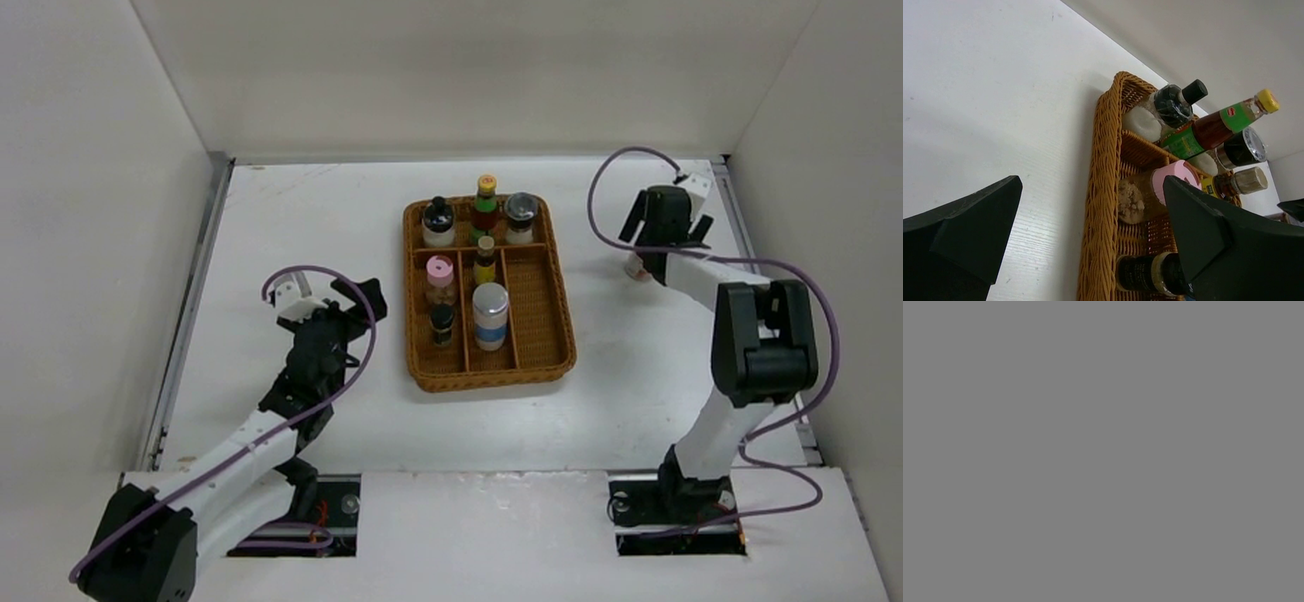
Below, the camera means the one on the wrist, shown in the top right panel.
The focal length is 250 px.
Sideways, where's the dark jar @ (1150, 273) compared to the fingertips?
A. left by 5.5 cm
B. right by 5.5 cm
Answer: B
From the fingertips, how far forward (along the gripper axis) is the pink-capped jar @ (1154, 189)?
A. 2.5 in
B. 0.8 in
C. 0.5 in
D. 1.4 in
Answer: A
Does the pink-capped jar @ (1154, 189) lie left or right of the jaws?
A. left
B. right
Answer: B
